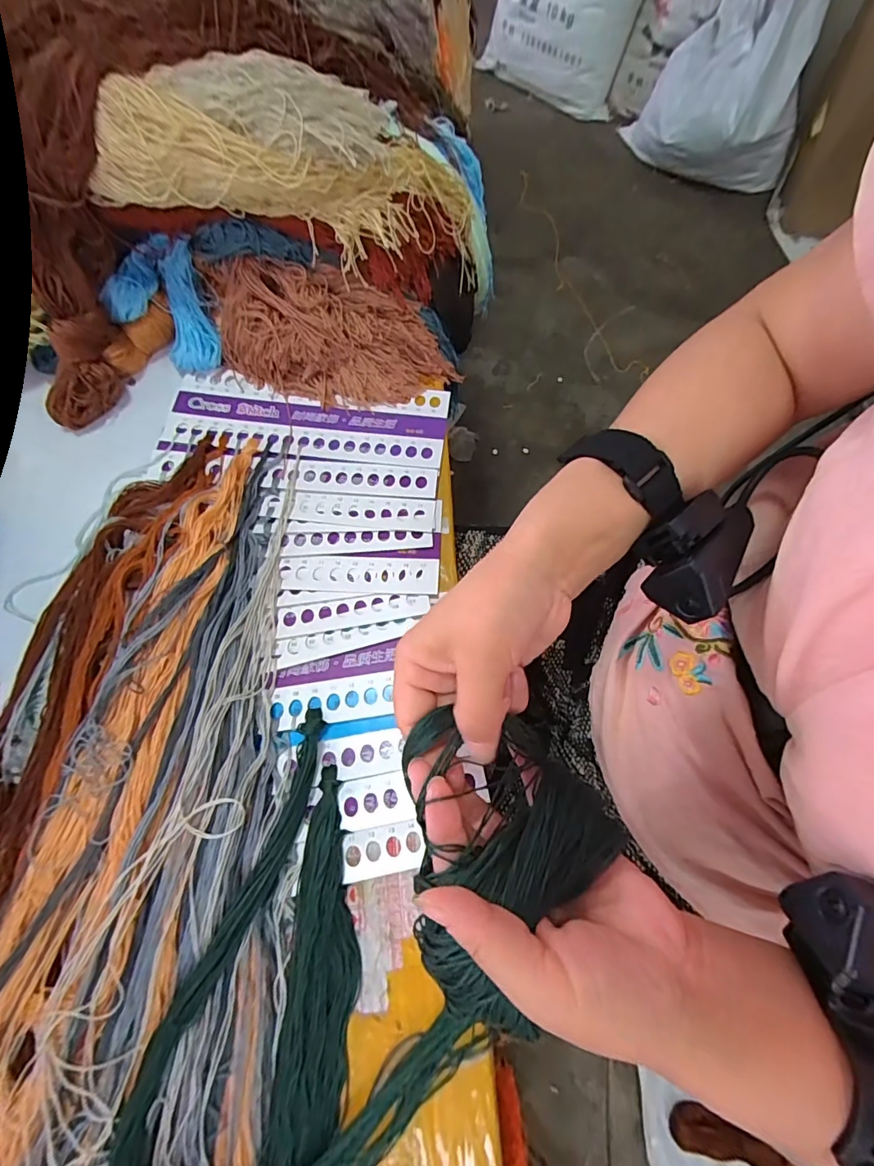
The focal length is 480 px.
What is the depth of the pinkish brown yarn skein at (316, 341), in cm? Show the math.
Endpoints: (221, 347), (459, 375)
Physical size ≈ 20.4 cm
Size in pixels = sqrt((459 - 221)^2 + (375 - 347)^2) = 240 px
Distance from the camera = focal length * physical size / size in pixels = 480 * 20.4 / 240 = 40.8 cm
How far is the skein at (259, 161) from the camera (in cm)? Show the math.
Endpoints: (94, 111), (475, 209)
Physical size ≈ 29.5 cm
Size in pixels = sqrt((475 - 94)^2 + (209 - 111)^2) = 393 px
Distance from the camera = focal length * physical size / size in pixels = 480 * 29.5 / 393 = 36.0 cm
